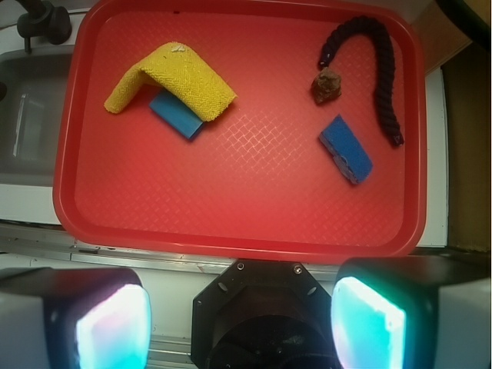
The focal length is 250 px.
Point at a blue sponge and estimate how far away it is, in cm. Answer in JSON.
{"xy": [347, 147], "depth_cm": 26.6}
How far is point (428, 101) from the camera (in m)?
0.290
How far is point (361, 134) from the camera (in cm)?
28.9
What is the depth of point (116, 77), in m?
0.297
